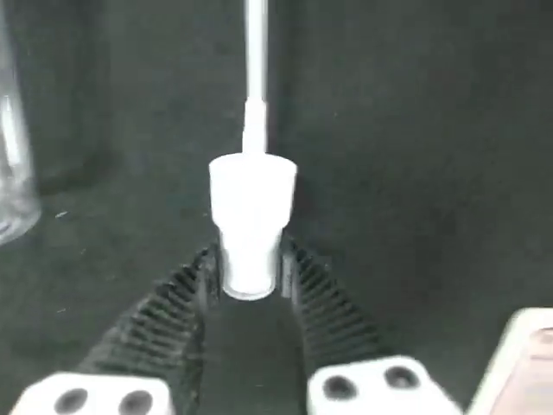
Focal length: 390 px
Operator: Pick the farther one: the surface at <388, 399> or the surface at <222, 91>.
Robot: Comparing the surface at <222, 91> and the surface at <388, 399>, the more distant object is the surface at <222, 91>.
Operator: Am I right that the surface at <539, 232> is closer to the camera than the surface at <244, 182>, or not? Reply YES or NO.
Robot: NO
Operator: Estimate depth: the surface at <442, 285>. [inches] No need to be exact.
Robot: From where the picture was taken, the surface at <442, 285> is about 7 in away.
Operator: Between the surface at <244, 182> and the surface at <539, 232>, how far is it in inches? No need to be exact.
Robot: Measured in 3D, the distance from the surface at <539, 232> to the surface at <244, 182> is 5 in.
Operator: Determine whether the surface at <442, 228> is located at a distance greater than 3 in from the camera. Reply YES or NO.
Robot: YES
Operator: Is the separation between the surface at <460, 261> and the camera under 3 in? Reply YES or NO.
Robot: NO
